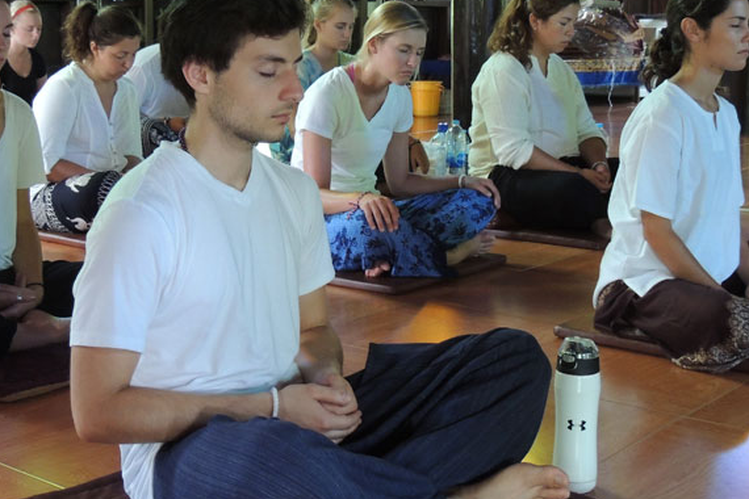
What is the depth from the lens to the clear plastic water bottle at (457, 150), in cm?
544.1
